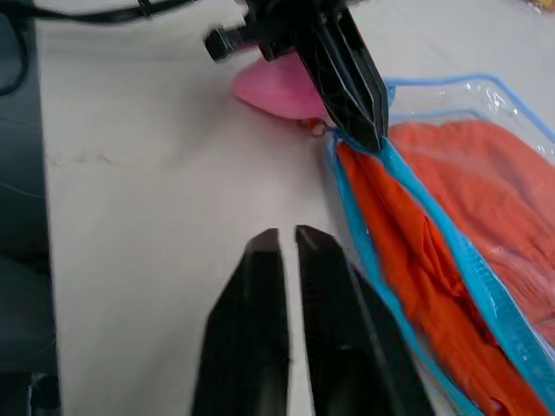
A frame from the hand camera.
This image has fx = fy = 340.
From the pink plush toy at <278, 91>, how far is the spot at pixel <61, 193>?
roughly 13.7 cm
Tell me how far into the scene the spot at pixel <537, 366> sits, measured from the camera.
roughly 13.5 cm
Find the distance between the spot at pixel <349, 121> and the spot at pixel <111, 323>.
roughly 14.8 cm
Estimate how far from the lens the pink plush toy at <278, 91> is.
roughly 21.2 cm
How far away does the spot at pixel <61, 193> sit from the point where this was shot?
roughly 18.0 cm
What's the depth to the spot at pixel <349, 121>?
roughly 17.8 cm
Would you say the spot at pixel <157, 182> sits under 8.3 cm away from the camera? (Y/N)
N
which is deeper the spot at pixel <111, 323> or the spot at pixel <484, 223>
the spot at pixel <484, 223>
